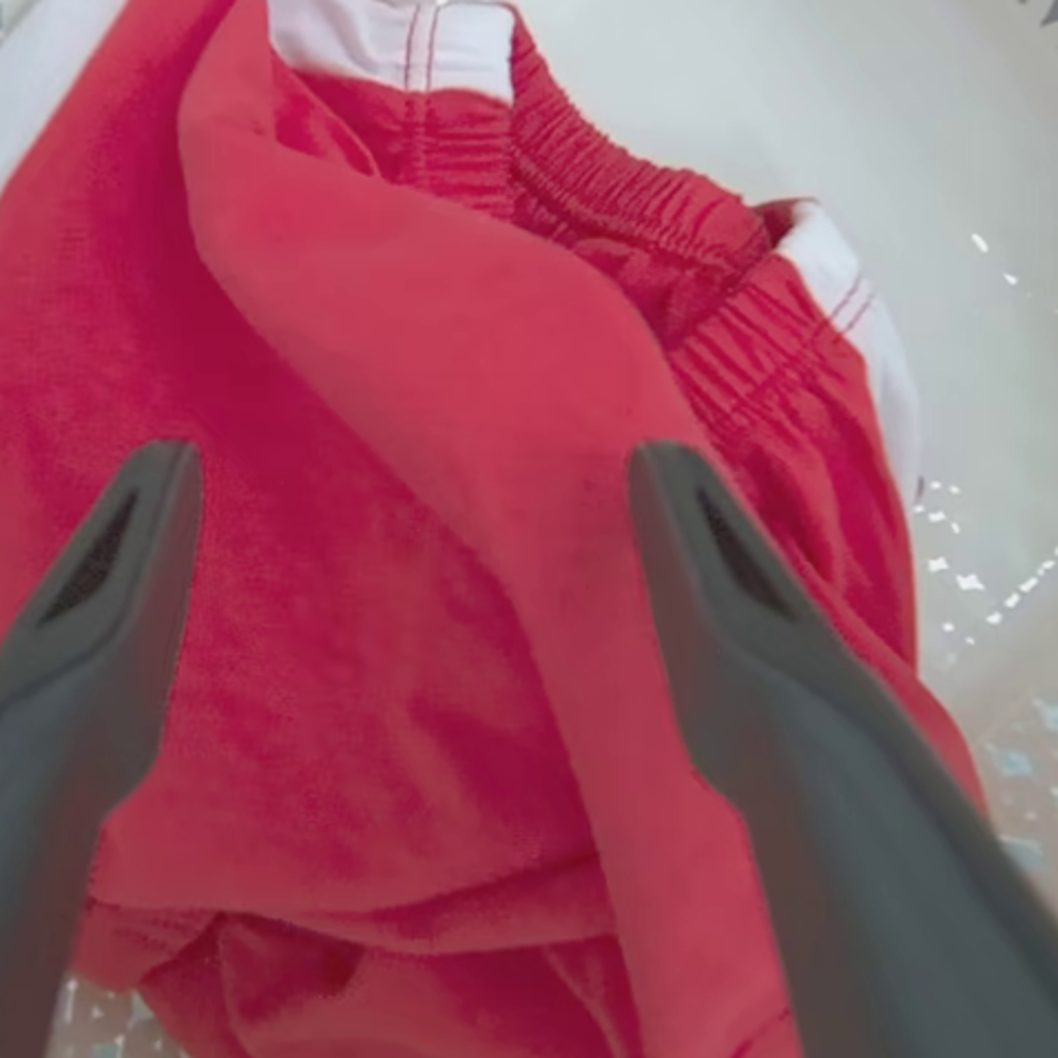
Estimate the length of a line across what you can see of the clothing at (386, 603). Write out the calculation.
Physical size ≈ 16.5 cm
Edge pixels: (139, 987), (666, 171)
Size in pixels = √((666 - 139)² + (987 - 171)²) = 971 px
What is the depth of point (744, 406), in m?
0.164
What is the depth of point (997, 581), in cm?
22.6
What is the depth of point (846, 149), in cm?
24.4
